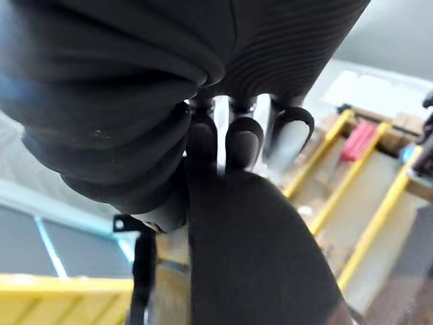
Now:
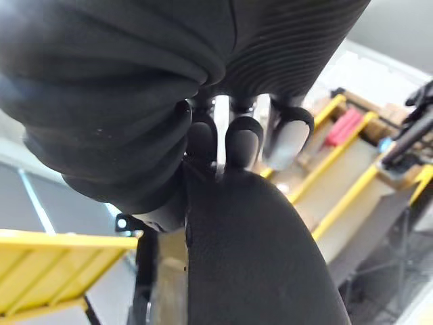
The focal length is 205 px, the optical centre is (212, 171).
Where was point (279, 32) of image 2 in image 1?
on the gripper
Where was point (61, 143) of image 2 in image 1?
on the gripper
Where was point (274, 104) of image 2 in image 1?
on the gripper
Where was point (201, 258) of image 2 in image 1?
on the gripper
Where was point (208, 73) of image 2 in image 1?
on the gripper
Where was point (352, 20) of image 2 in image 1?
on the gripper
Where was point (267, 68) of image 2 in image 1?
on the gripper
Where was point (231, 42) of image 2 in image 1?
on the gripper
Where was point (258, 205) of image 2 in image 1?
on the gripper
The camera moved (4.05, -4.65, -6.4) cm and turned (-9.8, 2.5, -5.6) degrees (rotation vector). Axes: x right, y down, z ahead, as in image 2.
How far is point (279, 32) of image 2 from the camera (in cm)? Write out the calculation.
Match in image 1: it moves with the camera, so can't triangulate
Estimated depth ≈ 6.0 cm
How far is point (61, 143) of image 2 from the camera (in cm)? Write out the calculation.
Match in image 1: it moves with the camera, so can't triangulate
Estimated depth ≈ 5.4 cm
